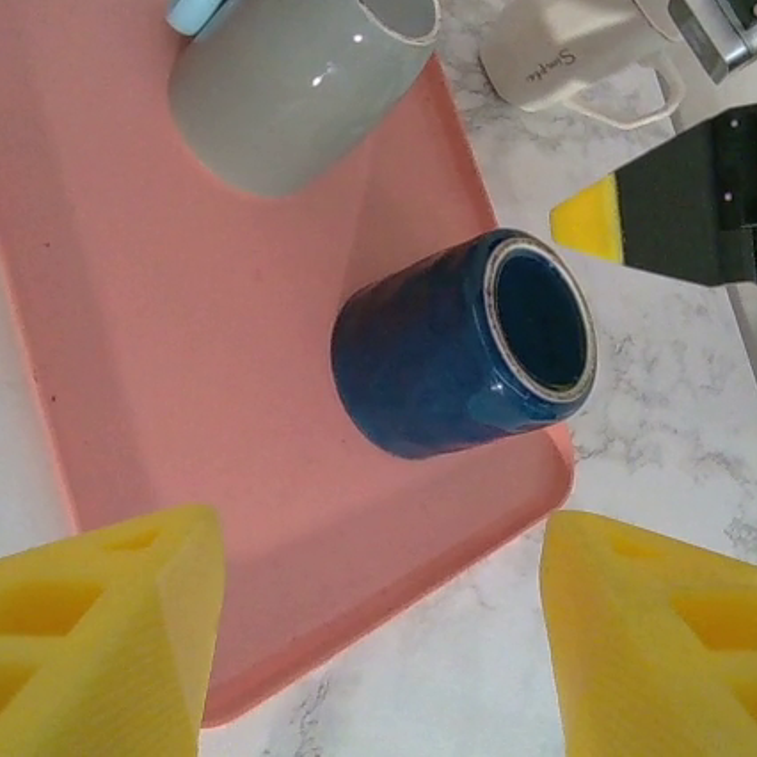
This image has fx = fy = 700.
A rope from the camera is just long enough to reach the blue mug @ [443, 366]. Would it reach the white mug @ [576, 38] too?
=> no
If a depth cutoff kept only the closer of the blue mug @ [443, 366] and the white mug @ [576, 38], would the blue mug @ [443, 366] be cut out?
=> no
Plotting raw top-origin pixel (x, y) centers on a standard y-up chart, which point sits nearer the chart's top, the white mug @ [576, 38] or the blue mug @ [443, 366]?
=> the blue mug
Would a robot that believes the white mug @ [576, 38] is further left than the blue mug @ [443, 366] in this view be mistaken?
=> yes
A scan reads the image's pixels row by row starting from the bottom. Which does it reach first, the white mug @ [576, 38] or the blue mug @ [443, 366]?
=> the blue mug
If the white mug @ [576, 38] is pushed straight away from the blue mug @ [443, 366], which way does the white mug @ [576, 38] slide in the image, left or right?
=> right
